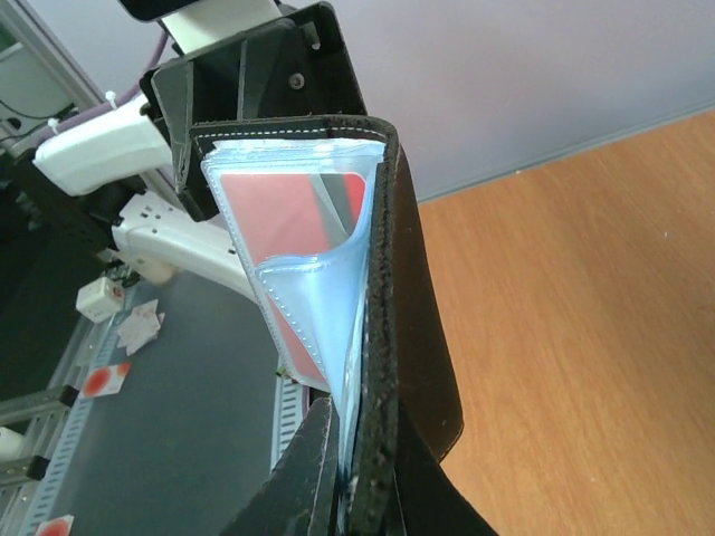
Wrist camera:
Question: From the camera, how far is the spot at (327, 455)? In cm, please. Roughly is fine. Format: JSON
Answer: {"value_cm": 7}

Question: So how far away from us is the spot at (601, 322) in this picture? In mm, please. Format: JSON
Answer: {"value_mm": 491}

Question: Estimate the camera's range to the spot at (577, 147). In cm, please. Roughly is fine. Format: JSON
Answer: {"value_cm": 75}

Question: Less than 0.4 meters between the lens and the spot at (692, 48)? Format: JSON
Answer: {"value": false}

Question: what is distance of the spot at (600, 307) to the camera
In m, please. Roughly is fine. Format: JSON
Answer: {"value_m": 0.50}

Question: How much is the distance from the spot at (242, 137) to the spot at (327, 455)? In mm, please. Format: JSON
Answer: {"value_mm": 93}

